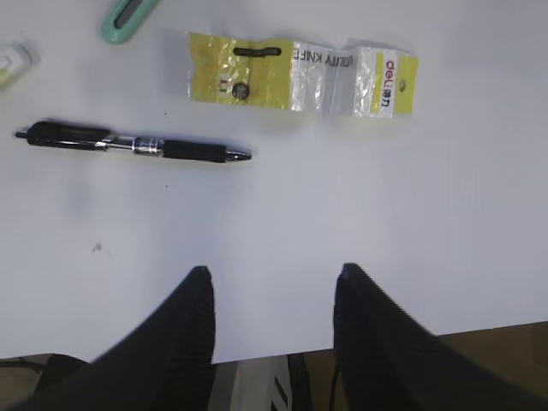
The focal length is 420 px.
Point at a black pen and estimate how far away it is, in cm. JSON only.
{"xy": [138, 144], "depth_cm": 25.9}
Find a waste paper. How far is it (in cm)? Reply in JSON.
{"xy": [300, 72], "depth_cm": 24.2}
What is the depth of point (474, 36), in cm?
24.8
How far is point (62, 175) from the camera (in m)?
0.273
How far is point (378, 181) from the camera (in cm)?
26.8
